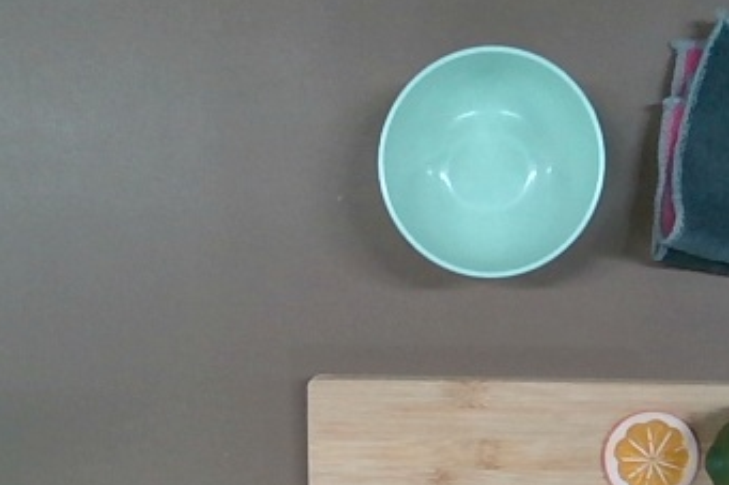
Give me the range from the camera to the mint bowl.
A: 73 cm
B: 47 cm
B
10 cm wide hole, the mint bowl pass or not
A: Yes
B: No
B
